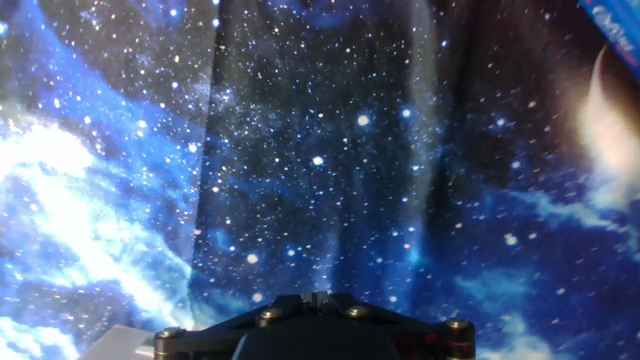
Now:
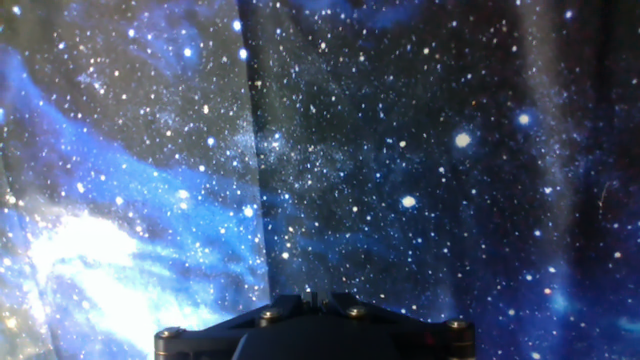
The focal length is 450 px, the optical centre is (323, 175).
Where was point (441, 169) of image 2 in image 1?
[345, 139]
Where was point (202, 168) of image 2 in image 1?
[162, 105]
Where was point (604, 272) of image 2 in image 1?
[448, 237]
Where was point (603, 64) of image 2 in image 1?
[463, 84]
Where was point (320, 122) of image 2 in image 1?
[263, 87]
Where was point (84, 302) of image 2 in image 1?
[33, 205]
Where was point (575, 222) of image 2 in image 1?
[431, 194]
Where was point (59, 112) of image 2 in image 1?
[56, 37]
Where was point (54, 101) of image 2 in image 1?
[54, 27]
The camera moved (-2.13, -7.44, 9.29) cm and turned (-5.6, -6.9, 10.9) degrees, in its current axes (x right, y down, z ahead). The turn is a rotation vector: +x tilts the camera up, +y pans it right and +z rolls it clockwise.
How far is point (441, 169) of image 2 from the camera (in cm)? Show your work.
In image 1: (345, 139)
Lens distortion: small
With the camera's turn undone = (345, 139) rotated by (5.6, 6.9, -10.9) degrees = (389, 85)
Disparity in y = 85 − 169 = -84 px
Pixels from centre = 85 − 175 = -90 px
Depth = (focal length × move down − pixels from centre × move ahead) / disparity = (450 × (-7.44) − (-90) × 9.29) / (-84) = (-3348 − (-836.1)) / (-84) = -2511.9 / (-84) = 29.9 cm
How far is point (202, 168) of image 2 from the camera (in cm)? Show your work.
In image 1: (162, 105)
Lens distortion: small
With the camera's turn undone = (162, 105) rotated by (5.6, 6.9, -10.9) degrees = (204, 89)
Disparity in y = 89 − 168 = -79 px
Pixels from centre = 89 − 175 = -86 px
Depth = (focal length × move down − pixels from centre × move ahead) / disparity = (450 × (-7.44) − (-86) × 9.29) / (-79) = (-3348 − (-798.94)) / (-79) = -2549.06 / (-79) = 32.3 cm
